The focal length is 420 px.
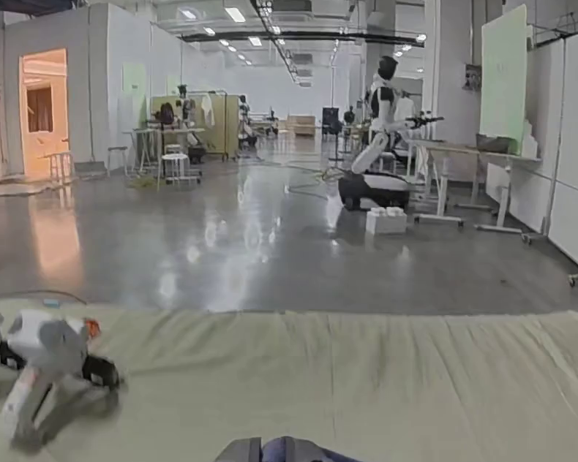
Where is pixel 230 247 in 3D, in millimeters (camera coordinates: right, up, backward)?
(-434, -119, -3040)

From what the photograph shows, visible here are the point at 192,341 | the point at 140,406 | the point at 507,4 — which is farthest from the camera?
the point at 507,4

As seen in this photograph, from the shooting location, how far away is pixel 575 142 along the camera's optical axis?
2.674 m

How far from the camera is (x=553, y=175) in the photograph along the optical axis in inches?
120.03

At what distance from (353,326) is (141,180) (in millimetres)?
5145

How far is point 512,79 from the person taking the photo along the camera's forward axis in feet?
11.145

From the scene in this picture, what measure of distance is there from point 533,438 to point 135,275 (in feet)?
7.633

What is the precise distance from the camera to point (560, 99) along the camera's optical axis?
287.2cm

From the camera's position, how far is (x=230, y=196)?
4733 millimetres

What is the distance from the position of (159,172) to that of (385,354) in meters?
5.138

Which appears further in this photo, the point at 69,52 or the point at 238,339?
the point at 69,52

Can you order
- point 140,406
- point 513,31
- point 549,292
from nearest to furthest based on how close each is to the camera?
point 140,406
point 549,292
point 513,31

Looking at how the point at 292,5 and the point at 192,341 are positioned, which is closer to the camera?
the point at 192,341

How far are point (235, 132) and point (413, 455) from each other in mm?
6501

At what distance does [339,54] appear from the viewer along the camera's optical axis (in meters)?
6.603

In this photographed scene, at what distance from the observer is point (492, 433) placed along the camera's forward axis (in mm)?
541

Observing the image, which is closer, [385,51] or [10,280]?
[10,280]

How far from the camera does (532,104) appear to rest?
11.271ft

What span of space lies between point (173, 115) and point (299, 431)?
590.8 centimetres

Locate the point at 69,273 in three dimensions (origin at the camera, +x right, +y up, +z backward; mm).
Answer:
(-1430, -257, -2456)

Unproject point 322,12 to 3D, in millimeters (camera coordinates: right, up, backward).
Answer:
(620, 3964, -6881)

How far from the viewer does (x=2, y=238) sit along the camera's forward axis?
3177 millimetres

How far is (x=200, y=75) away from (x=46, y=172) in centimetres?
315.2
